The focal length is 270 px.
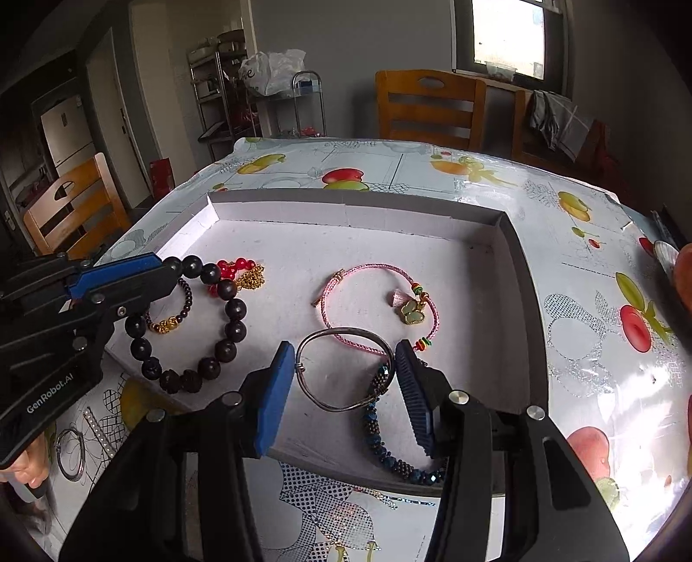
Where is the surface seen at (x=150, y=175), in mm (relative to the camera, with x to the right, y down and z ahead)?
(-1546, -873, 1601)

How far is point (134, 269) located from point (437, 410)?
6.18 inches

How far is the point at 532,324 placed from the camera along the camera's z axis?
0.374 ft

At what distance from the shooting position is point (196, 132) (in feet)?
6.065

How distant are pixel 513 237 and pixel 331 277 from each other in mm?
136

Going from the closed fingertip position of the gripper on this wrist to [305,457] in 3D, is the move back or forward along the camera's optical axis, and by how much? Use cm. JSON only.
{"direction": "back", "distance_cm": 2.0}

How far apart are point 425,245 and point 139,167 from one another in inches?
135.38

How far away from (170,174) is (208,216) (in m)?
1.999

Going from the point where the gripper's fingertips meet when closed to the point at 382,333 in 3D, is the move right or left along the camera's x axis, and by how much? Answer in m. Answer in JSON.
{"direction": "right", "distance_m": 0.023}

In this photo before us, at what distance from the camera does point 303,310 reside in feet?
0.574

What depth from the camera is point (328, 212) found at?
22.9cm

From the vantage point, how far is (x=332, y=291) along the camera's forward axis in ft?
0.605

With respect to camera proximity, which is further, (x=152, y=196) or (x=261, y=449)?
(x=152, y=196)

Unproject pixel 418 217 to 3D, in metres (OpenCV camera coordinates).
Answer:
(0.062, -0.054, 0.206)

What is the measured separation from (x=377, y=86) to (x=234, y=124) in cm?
170.8

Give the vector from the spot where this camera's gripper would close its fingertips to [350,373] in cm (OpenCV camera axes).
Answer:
(0.4, 1.3, 1.2)

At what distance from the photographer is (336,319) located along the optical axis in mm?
168

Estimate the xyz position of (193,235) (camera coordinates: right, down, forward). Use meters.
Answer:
(-0.156, -0.050, 0.246)

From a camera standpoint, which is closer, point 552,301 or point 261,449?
point 261,449

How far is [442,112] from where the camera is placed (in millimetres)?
788

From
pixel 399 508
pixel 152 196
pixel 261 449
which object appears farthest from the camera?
pixel 152 196

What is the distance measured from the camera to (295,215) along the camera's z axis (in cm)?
24.1

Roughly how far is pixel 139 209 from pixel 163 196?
3.191 feet

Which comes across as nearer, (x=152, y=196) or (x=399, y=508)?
(x=399, y=508)

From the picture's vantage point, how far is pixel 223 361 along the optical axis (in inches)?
5.77

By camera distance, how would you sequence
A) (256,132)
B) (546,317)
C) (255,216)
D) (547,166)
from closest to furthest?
(546,317), (255,216), (547,166), (256,132)

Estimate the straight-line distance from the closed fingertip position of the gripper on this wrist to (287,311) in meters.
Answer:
0.062
